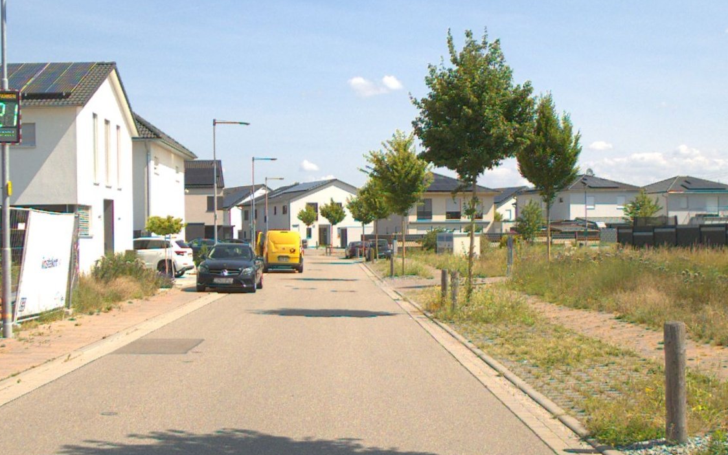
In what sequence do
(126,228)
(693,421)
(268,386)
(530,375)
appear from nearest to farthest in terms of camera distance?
(693,421), (268,386), (530,375), (126,228)

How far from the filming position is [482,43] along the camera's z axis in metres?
22.3

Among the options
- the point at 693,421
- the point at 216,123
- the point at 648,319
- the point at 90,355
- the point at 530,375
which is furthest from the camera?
the point at 216,123

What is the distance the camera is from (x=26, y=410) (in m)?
9.38

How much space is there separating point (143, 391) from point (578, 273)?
17260mm

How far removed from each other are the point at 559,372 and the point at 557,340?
3.39 m

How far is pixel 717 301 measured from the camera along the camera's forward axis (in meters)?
17.8

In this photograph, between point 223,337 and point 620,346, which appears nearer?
point 620,346

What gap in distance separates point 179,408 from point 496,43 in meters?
15.0

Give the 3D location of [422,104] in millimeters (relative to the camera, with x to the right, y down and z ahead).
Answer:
(1271, -2556, 22903)

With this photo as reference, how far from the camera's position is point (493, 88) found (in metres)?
21.8

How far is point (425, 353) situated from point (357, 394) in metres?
4.13

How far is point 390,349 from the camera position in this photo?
1519cm

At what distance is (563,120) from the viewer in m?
35.9

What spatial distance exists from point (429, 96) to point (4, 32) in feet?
30.7

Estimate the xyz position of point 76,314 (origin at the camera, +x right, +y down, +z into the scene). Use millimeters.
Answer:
(-5747, 1664, 20768)

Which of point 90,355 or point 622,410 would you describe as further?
point 90,355

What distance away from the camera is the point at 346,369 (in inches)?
502

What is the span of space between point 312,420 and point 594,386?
11.2 feet

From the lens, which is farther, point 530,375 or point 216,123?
point 216,123

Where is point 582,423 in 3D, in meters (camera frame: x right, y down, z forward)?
(1.82, 1.56, 8.75)

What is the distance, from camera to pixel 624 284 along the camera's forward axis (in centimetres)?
2271

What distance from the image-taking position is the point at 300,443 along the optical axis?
8.03 meters
